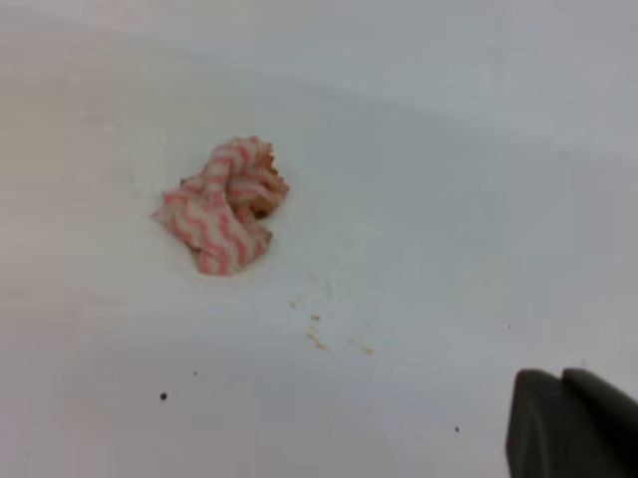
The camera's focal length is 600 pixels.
In reality, the rag is 6.8 centimeters wide.
